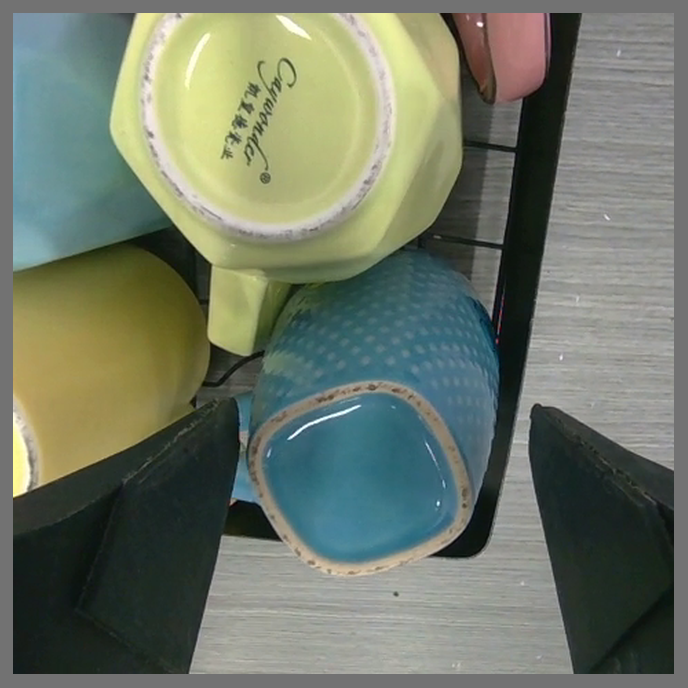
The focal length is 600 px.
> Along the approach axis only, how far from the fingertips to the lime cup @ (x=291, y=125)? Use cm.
1.9 centimetres.
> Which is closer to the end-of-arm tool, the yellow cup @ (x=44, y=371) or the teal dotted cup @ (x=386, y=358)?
The teal dotted cup.
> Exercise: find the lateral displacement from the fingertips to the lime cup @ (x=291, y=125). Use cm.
1.6 centimetres to the left.
